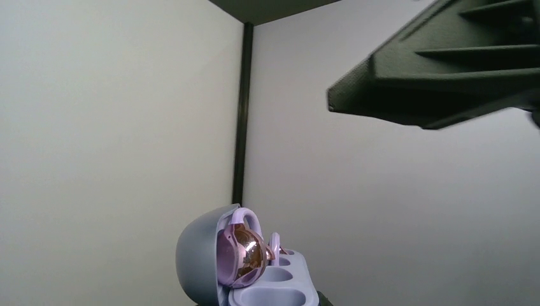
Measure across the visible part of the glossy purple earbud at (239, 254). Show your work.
True size ≈ 1.8 cm
Edges: (226, 225), (253, 282)
Apparent size = sqrt((253 - 226)^2 + (282 - 225)^2) = 63 px
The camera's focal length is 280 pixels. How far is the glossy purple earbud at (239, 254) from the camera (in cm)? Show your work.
Distance = focal length * true size / apparent size = 280 * 1.8 / 63 = 8.0 cm
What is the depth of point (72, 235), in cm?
57.1
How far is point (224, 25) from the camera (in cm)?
89.1
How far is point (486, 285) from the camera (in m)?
0.551
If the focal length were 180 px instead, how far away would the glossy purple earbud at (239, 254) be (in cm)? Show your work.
Distance = focal length * true size / apparent size = 180 * 1.8 / 63 = 5.1 cm
